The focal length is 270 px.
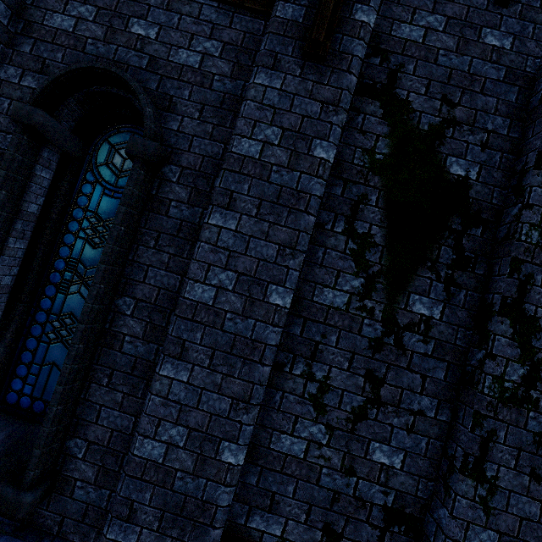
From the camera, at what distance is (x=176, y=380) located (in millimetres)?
2514

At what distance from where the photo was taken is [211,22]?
3.07 m

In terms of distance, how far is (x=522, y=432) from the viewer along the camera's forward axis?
2.44 meters

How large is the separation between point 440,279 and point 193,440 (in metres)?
2.91

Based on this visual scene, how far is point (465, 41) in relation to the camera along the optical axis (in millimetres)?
3020

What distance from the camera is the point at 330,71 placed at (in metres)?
2.71

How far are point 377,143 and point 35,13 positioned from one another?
4151 mm

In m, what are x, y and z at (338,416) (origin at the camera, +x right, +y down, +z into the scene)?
(0.68, 1.47, 2.75)

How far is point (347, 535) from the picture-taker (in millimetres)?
2670

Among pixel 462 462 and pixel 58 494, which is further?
pixel 58 494

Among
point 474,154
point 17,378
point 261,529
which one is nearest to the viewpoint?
point 261,529

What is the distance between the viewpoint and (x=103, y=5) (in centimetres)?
310

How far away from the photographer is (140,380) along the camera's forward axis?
2797 mm

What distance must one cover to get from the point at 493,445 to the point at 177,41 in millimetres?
5207

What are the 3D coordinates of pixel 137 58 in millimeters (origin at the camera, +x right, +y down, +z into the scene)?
(-1501, -2387, 3049)

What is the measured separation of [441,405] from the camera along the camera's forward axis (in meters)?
2.75

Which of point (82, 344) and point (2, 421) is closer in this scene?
point (82, 344)

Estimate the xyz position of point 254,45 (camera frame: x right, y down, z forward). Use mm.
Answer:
(-185, -2534, 3043)

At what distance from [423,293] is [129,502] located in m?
3.44

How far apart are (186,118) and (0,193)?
2.01 metres

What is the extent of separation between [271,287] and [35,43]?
387cm

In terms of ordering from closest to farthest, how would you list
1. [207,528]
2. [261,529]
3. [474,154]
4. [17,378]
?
1. [207,528]
2. [261,529]
3. [474,154]
4. [17,378]
